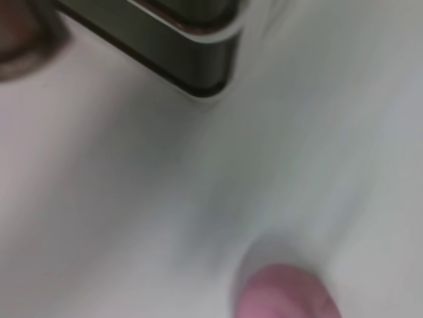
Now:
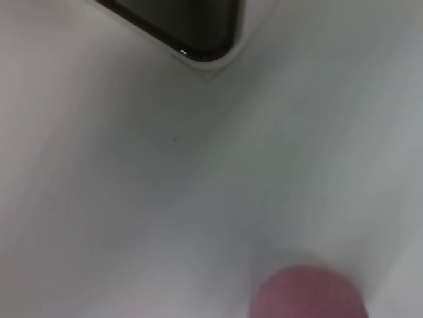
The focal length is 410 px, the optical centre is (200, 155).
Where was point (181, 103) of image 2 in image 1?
[181, 131]
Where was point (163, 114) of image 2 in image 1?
[166, 140]
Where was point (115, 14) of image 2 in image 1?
[127, 58]
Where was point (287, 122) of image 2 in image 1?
[269, 148]
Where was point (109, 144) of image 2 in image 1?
[121, 165]
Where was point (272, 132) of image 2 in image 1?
[257, 156]
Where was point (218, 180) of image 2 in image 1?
[212, 196]
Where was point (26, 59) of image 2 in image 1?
[52, 93]
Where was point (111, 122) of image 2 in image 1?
[122, 147]
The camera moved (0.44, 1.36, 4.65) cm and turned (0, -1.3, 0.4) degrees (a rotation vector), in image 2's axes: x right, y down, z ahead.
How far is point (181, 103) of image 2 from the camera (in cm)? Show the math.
Match in image 1: (181, 131)
Lens distortion: small
With the camera's turn undone = (181, 131) rotated by (0, 1.3, -0.4) degrees = (190, 131)
Shift in y = 131 - 103 = 28 px
Pixels from centre = 131 - 155 = -24 px
Depth = (focal length · move down - pixels from centre · move ahead) / shift = (410 · 1.36 - (-24) · 4.65) / 28 = (557.6 - (-111.6)) / 28 = 669.2 / 28 = 23.9 cm
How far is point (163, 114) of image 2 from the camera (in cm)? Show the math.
Match in image 1: (166, 140)
Lens distortion: small
With the camera's turn undone = (166, 140) rotated by (0, 1.3, -0.4) degrees = (175, 140)
Shift in y = 140 - 114 = 26 px
Pixels from centre = 140 - 155 = -15 px
Depth = (focal length · move down - pixels from centre · move ahead) / shift = (410 · 1.36 - (-15) · 4.65) / 26 = (557.6 - (-69.75)) / 26 = 627.35 / 26 = 24.1 cm
